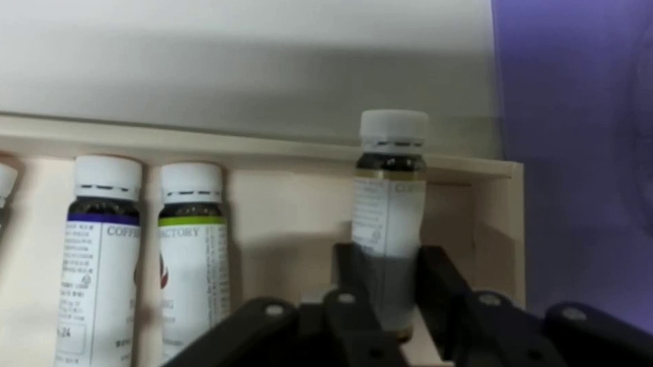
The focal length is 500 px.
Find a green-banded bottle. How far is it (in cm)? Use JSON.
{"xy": [193, 268], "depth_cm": 17.2}
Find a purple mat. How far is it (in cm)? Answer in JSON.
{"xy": [565, 281], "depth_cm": 23.1}
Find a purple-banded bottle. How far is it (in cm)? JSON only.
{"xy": [96, 281], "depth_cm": 16.5}
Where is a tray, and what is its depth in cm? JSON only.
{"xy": [270, 146], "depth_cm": 18.0}
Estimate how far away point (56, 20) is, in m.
0.184
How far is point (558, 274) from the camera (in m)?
0.231
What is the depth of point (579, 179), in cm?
23.6
